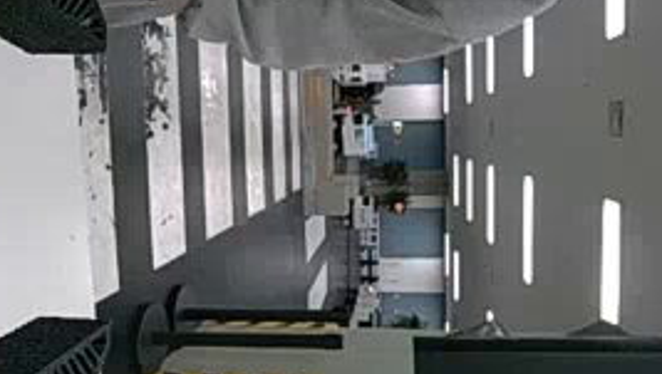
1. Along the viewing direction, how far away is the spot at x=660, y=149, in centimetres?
about 326.6 centimetres
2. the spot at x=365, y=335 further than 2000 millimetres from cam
yes
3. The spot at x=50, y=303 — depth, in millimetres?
about 561 millimetres
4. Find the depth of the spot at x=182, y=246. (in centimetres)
about 281.9 centimetres
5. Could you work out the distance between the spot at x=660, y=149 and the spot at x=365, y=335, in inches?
about 81.3 inches
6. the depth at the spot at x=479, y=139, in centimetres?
about 925.3 centimetres
